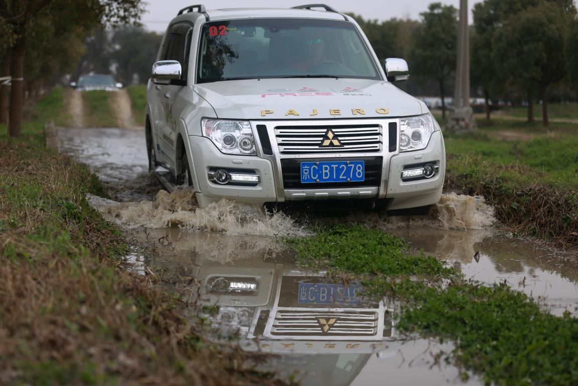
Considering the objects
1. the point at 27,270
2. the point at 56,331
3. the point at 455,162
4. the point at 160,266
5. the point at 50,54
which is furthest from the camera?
the point at 50,54

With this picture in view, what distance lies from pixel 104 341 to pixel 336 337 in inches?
54.9

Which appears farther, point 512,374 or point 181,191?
point 181,191

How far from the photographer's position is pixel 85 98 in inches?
1372

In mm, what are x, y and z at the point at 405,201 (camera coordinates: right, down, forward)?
(1013, 72, 6672)

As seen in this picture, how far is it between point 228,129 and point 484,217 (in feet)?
8.83

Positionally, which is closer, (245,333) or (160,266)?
(245,333)

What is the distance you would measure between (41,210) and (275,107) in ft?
6.58

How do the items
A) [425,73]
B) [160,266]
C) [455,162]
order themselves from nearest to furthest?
1. [160,266]
2. [455,162]
3. [425,73]

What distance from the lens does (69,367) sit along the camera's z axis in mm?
2561

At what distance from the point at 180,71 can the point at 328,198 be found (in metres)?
2.04

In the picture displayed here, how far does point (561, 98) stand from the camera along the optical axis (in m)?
65.2

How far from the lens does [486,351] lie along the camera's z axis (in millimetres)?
3508

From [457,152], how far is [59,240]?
27.2ft

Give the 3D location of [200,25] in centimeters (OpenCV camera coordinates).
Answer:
(-89, -167, 768)

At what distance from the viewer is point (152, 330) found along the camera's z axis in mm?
3289

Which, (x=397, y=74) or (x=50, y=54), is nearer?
(x=397, y=74)

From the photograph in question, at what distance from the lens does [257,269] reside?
5.28 meters

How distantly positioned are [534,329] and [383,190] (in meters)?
2.65

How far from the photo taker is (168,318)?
3646mm

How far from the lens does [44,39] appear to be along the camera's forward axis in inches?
699

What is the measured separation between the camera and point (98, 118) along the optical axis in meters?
27.0

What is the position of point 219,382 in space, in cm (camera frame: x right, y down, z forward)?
(-27, 72, 292)
